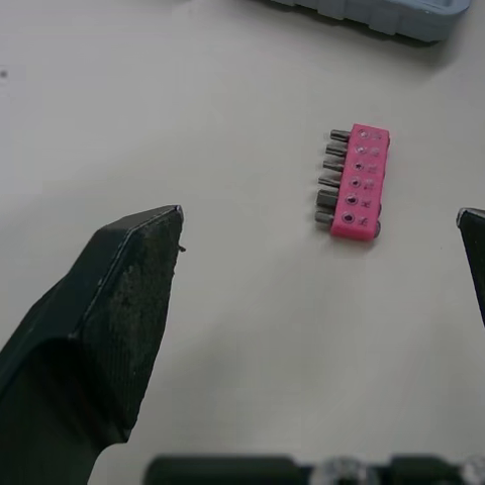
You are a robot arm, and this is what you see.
Tell me if the pink bit holder at (349, 209) would slide into a 4 centimeters opening without touching the sides. (yes/no)
yes
Depth to the pink bit holder at (349, 209), please. (Unit: cm) A rough figure will do. Digits only.
15
